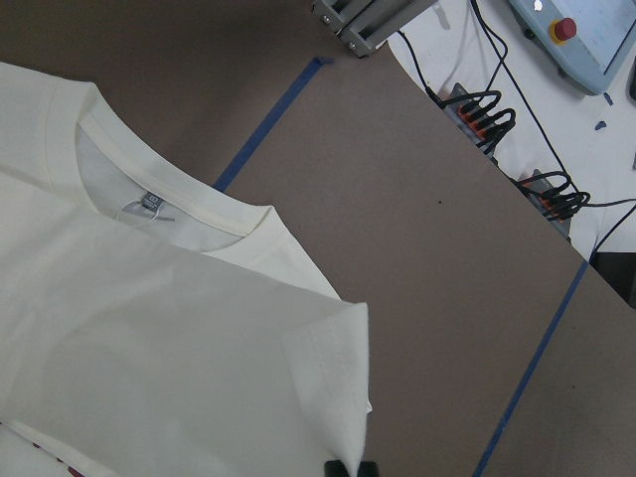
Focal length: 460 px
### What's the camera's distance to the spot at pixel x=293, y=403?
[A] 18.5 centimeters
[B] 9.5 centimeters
[A]

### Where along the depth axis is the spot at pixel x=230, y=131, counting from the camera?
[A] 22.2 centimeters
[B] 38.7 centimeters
[B]

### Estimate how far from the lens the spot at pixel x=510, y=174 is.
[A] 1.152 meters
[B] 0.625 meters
[B]

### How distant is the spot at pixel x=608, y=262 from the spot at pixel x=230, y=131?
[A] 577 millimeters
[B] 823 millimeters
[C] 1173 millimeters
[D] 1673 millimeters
[A]

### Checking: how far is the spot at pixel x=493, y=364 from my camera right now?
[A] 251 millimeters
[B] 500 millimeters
[B]

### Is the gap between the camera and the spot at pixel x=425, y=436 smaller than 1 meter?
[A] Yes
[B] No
[A]

